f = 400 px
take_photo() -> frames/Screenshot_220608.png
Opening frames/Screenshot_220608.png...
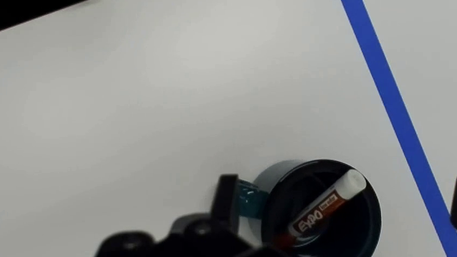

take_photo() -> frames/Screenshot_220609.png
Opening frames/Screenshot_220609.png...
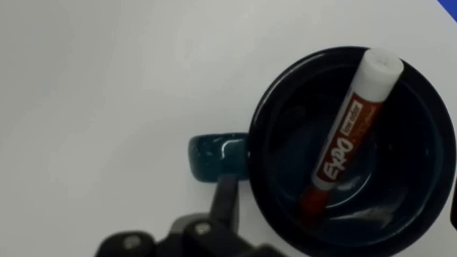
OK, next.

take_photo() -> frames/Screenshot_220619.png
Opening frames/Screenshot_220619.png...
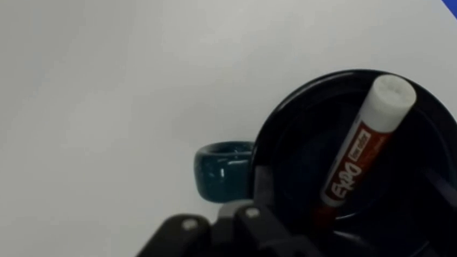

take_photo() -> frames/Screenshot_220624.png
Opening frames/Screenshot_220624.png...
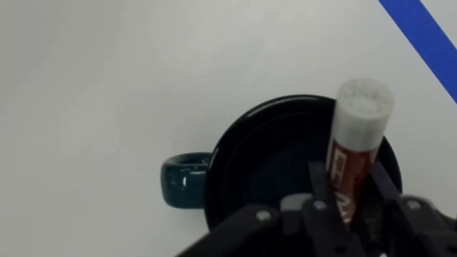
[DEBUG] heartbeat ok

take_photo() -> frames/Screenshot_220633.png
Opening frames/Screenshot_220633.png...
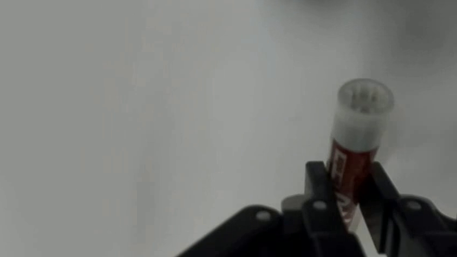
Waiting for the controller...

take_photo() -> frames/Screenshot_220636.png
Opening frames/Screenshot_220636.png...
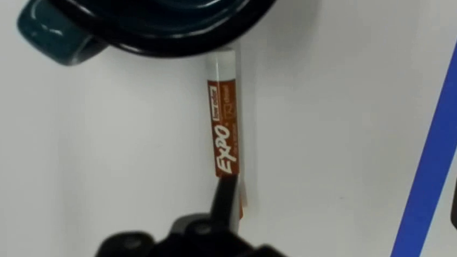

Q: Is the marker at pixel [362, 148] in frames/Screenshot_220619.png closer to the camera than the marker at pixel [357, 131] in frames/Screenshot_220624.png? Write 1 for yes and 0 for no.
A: 0
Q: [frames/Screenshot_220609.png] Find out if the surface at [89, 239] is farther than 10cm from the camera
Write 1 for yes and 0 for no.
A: 1
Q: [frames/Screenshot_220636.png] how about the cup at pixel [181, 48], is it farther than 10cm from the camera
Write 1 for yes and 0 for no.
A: 1
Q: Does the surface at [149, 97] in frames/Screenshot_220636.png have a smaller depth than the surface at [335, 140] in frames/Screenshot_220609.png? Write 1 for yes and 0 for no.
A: 0
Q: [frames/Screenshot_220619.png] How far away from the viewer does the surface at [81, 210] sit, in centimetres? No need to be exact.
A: approximately 29cm
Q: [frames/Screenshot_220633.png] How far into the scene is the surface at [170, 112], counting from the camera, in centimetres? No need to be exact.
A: approximately 23cm
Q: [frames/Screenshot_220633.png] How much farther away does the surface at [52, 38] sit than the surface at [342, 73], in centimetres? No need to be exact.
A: approximately 4cm
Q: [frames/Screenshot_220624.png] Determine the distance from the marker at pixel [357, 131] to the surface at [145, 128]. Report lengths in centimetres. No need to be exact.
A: approximately 20cm
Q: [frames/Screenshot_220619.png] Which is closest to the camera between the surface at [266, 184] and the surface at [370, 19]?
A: the surface at [266, 184]
